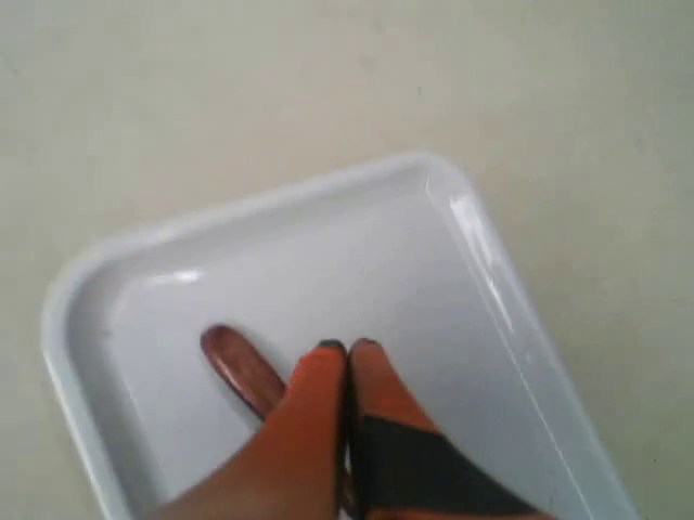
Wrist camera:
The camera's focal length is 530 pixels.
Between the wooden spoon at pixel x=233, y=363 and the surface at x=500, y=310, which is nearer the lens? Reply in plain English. That would be the wooden spoon at pixel x=233, y=363.
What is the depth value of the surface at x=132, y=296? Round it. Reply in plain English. Looks like 18 centimetres.
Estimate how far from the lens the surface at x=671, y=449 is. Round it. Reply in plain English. The depth is 28 centimetres.
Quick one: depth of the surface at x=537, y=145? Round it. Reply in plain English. About 31 centimetres.
